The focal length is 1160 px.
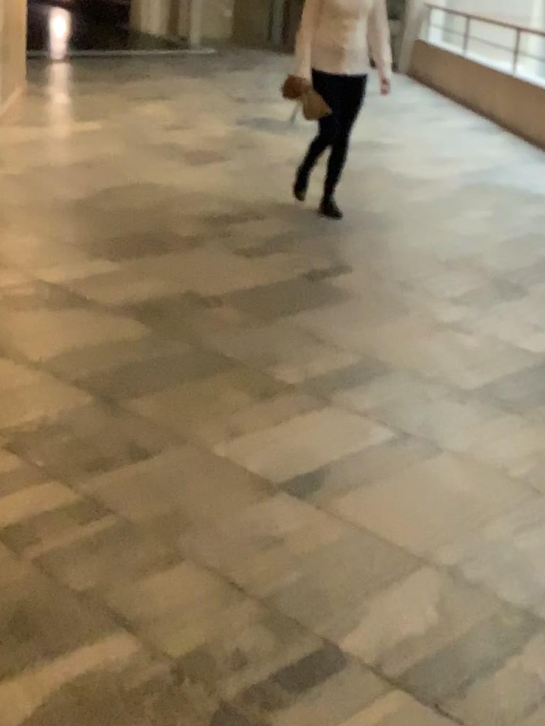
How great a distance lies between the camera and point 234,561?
9.62ft

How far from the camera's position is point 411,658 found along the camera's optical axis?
260cm

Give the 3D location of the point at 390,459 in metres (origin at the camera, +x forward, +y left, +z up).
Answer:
(3.57, -0.36, -0.29)

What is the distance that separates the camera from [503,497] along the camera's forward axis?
11.1 feet

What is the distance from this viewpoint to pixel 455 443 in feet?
12.2

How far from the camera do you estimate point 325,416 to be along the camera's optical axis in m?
3.84

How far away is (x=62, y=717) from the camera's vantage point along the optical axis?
2.32 meters

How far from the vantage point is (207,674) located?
248 cm

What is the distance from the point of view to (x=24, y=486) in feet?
10.6

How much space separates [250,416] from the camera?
3791 millimetres
